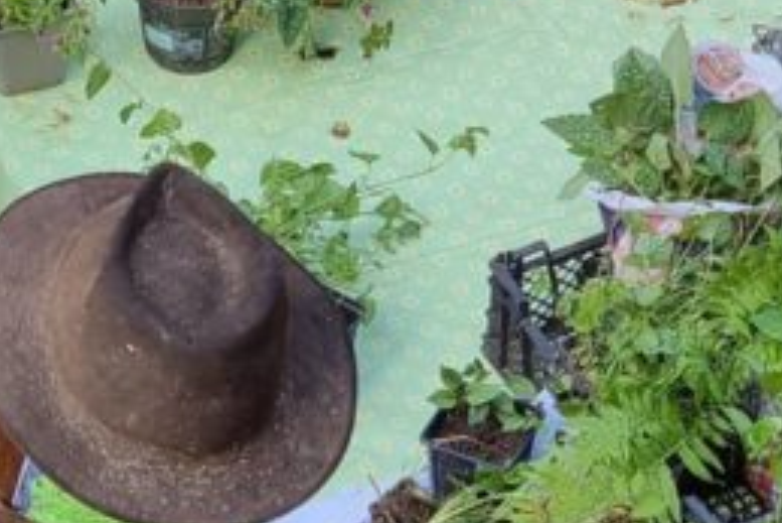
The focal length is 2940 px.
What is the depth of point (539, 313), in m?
3.529
